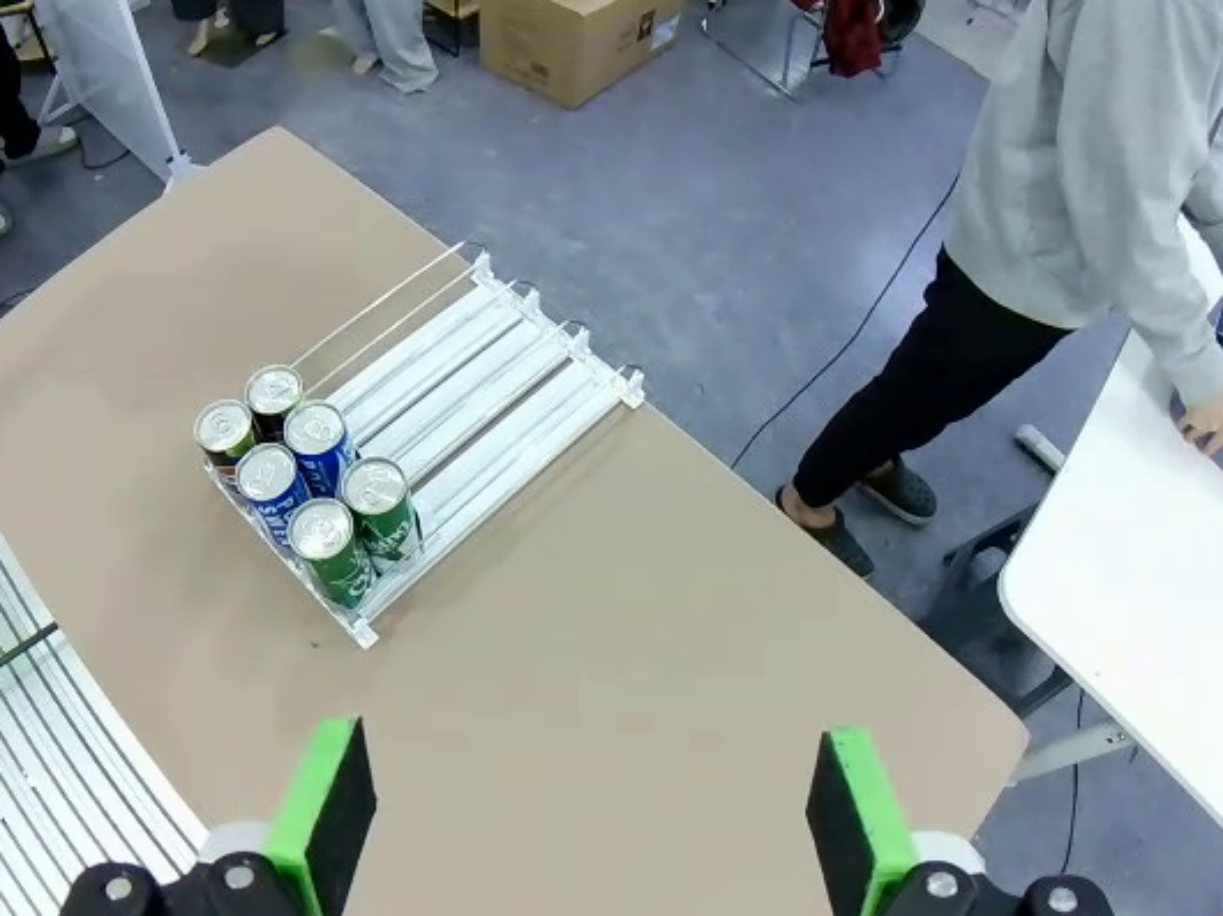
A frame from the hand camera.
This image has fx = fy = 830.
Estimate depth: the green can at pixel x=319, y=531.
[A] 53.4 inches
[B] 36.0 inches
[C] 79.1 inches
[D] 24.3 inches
D
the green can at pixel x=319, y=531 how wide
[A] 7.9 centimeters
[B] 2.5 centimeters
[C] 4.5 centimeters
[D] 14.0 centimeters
C
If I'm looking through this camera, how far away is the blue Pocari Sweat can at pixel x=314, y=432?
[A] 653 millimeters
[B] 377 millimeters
A
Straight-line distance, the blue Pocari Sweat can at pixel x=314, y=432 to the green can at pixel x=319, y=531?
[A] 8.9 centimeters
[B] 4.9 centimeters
A
